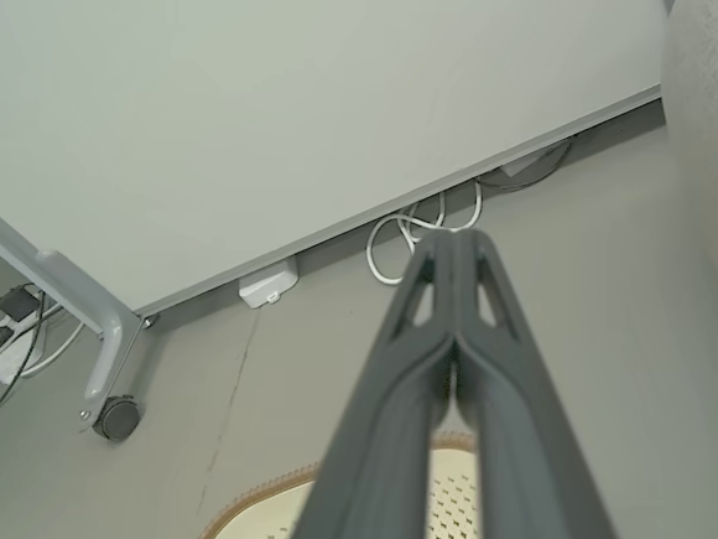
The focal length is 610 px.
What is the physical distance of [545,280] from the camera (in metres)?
0.713

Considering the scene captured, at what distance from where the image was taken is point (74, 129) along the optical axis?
2.668 feet

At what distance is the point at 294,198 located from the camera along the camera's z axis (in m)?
0.870

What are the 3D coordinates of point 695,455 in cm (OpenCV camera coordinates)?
(28.7, 16.2, 49.2)

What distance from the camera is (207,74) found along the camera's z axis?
74.7cm

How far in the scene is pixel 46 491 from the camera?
98.3cm

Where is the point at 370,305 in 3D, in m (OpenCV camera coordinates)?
(0.017, 0.049, 0.861)

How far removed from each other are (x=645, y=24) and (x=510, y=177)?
0.939 ft

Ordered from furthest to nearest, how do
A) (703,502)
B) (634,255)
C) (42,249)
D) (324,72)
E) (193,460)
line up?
(42,249), (193,460), (324,72), (634,255), (703,502)

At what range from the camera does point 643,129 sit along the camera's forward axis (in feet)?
2.586

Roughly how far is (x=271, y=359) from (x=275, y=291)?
0.436 feet

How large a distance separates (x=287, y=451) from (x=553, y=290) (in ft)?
1.222

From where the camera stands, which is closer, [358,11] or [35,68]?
[358,11]

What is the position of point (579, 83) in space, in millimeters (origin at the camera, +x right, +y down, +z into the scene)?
(277, -235, 718)

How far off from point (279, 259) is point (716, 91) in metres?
0.718

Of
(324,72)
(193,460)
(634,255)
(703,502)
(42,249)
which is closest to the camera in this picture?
(703,502)

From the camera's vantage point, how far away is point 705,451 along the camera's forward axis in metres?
0.488

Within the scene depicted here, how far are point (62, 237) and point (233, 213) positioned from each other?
0.256 meters

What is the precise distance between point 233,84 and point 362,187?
0.215 meters

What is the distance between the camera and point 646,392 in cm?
55.2

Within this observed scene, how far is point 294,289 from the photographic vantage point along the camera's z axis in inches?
38.85

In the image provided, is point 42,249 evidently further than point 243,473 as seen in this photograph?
Yes

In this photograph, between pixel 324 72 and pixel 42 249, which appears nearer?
pixel 324 72
